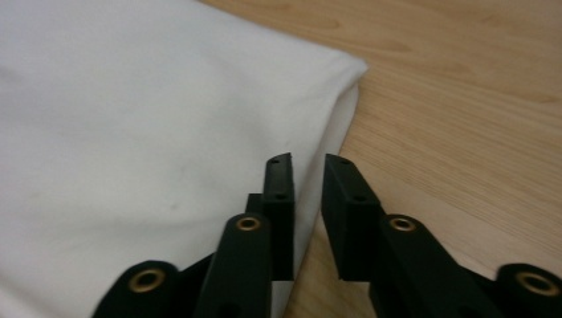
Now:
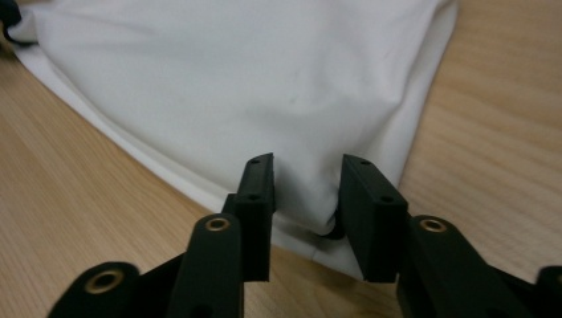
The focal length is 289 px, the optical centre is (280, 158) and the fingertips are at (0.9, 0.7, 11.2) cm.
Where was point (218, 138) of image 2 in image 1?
[64, 266]
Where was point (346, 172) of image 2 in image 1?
out of view
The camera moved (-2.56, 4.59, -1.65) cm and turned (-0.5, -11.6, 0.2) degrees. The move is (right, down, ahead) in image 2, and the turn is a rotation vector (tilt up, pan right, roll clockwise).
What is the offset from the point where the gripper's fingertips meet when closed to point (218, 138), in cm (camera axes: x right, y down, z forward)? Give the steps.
Same point in image 1: (64, 266)
Lens distortion: small
Without the rotation = (64, 266) rotated by (0.5, 11.6, -0.2) degrees = (145, 252)
Disparity in y = 252 - 138 = 114 px
Pixels from centre = 252 - 158 = 94 px
Depth = (focal length × move down - pixels from centre × move ahead) / disparity = (289 × 4.59 - 94 × (-1.65)) / 114 = (1326.51 - (-155.1)) / 114 = 1481.61 / 114 = 13.0 cm
Right of the camera = (x - centre x) × depth / focal length = (218 - 280) × 13.0 / 289 = -2.8 cm
Down from the camera = (y - centre y) × depth / focal length = (138 - 158) × 13.0 / 289 = -0.9 cm
From the fingertips = (right, down, depth) - fingertips = (-2.8, -0.9, 13.0) - (0.9, 0.7, 11.2) = (-3.7, -1.6, 1.8) cm
Between the fingers? no
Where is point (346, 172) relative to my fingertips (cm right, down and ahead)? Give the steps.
Same point in image 1: out of view, so can't triangulate
Depth by eye ≈ 9.1 cm
Right of the camera = (x - centre x) × depth / focal length = (346 - 280) × 9.1 / 289 = 2.1 cm
Down from the camera = (y - centre y) × depth / focal length = (172 - 158) × 9.1 / 289 = 0.4 cm
From the fingertips = (right, down, depth) - fingertips = (2.1, 0.4, 9.1) - (0.9, 0.7, 11.2) = (1.2, -0.3, -2.1) cm
Between the fingers? yes
